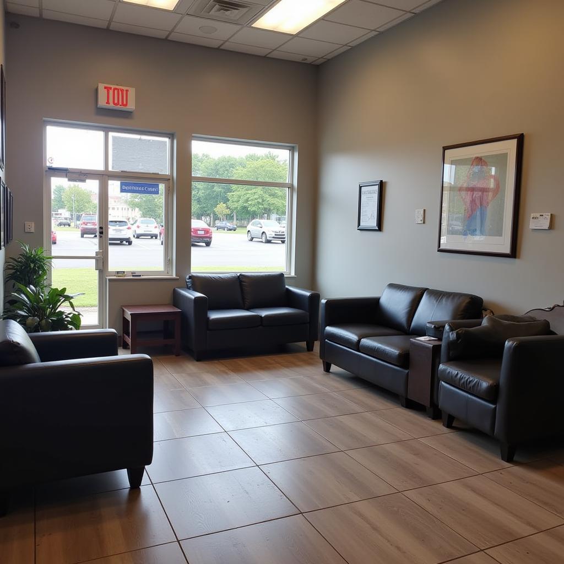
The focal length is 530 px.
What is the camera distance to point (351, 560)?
2.12 m

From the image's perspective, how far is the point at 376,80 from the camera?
5.58m

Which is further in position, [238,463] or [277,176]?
[277,176]

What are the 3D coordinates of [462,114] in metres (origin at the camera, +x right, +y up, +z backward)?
(1.55, 1.44, -4.55)

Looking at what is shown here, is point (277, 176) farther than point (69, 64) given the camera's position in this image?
Yes

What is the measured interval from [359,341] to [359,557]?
242 cm

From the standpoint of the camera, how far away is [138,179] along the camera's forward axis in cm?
598

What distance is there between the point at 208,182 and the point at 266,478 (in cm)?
422

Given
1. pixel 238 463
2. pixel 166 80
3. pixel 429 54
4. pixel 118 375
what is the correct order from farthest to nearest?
pixel 166 80 > pixel 429 54 > pixel 238 463 > pixel 118 375

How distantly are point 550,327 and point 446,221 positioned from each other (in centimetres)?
144

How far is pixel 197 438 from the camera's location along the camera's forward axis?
3342 millimetres

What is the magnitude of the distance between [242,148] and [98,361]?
4.49 meters

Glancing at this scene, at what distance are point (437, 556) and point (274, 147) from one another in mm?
5383

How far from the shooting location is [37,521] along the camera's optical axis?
233cm

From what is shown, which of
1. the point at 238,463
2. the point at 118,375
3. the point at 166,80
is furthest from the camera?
the point at 166,80

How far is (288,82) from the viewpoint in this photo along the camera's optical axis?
6.50 meters

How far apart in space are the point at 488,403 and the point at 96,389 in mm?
2221

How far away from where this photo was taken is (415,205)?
5.09 m

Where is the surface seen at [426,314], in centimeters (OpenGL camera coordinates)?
(123, -27, -451)

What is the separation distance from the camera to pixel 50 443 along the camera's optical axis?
2.37 meters

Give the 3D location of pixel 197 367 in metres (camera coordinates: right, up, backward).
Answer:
(-0.81, -0.82, -5.08)

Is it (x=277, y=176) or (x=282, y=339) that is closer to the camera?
(x=282, y=339)

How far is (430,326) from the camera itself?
3.91m
